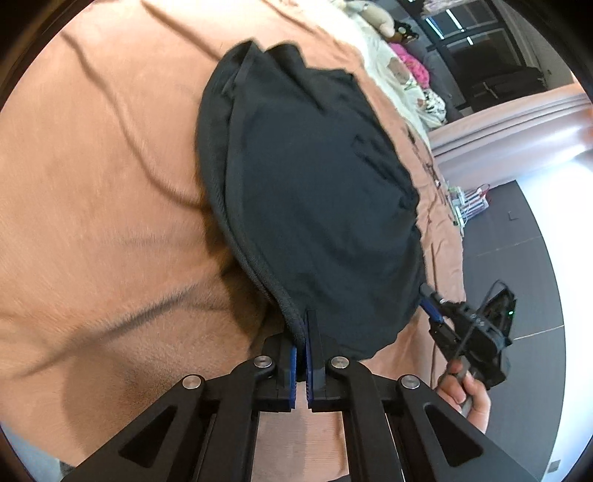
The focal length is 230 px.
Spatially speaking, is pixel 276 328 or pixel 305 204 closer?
pixel 276 328

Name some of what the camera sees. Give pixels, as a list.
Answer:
- brown bedspread (92, 185)

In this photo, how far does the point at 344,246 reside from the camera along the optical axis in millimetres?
182

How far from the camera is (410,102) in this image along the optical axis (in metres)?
1.003

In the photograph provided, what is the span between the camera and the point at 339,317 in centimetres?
16.0

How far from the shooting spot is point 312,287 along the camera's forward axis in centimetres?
15.0

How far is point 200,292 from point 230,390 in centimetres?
6.0

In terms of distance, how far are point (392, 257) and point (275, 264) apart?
5.60 inches

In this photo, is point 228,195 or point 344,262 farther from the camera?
point 344,262

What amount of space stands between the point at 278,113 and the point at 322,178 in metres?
0.072

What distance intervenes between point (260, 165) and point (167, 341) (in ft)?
0.401

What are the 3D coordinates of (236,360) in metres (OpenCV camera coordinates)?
(-0.033, 0.056, 0.111)

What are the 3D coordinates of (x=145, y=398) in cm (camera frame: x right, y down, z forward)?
(-7.0, 6.5, 7.3)

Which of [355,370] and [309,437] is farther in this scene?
[309,437]

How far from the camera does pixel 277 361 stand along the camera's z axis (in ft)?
0.268

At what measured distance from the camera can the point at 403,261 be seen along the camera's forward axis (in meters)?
0.238

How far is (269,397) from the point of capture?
0.212 ft

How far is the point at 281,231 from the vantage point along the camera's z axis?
145 millimetres
